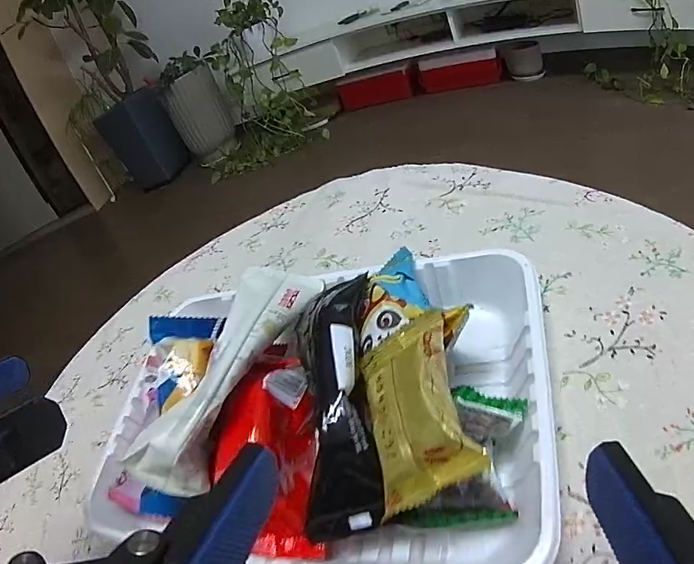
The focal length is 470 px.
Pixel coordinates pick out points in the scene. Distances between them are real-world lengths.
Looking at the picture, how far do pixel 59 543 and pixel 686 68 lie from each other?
2009 mm

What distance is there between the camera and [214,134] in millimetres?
2152

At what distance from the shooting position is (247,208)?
1699mm

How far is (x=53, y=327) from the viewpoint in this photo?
5.862 feet

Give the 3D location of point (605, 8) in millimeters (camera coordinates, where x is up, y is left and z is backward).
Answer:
(1018, -864, -1282)

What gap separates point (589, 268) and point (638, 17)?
1.623 m

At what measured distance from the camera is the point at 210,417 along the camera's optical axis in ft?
0.703

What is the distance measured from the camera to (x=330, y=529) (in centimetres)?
18.3

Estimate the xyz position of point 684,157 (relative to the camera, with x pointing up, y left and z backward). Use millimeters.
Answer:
(375, -912, -1020)

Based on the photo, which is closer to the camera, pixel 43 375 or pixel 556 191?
pixel 556 191

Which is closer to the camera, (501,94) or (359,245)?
(359,245)

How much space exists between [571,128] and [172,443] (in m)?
1.470

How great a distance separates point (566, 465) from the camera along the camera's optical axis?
18.2 centimetres

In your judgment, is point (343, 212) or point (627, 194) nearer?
point (343, 212)

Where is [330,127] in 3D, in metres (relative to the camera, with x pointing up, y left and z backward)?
(0.679, 0.090, -1.995)

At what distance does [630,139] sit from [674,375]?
127.7 cm

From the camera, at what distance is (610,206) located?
0.298m

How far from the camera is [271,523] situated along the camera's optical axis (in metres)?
0.192

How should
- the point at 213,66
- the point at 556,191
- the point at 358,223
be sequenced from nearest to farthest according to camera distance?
the point at 556,191 < the point at 358,223 < the point at 213,66

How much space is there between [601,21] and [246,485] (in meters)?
1.824

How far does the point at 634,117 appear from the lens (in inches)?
48.98

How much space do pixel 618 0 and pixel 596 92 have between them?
381 millimetres

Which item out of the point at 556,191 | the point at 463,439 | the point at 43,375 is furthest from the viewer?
the point at 43,375
